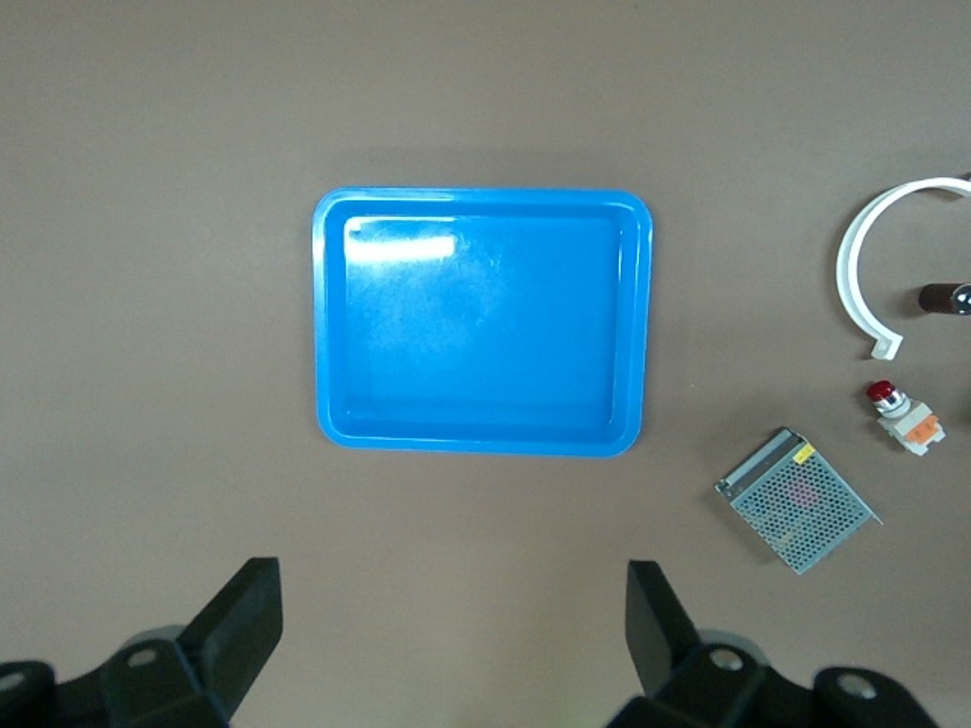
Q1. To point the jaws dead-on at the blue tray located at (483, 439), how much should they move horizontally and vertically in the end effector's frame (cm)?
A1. 0.2 right; 4.8 down

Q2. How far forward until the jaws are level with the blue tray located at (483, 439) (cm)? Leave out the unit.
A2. 44.5

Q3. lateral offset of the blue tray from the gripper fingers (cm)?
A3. 0.2 right

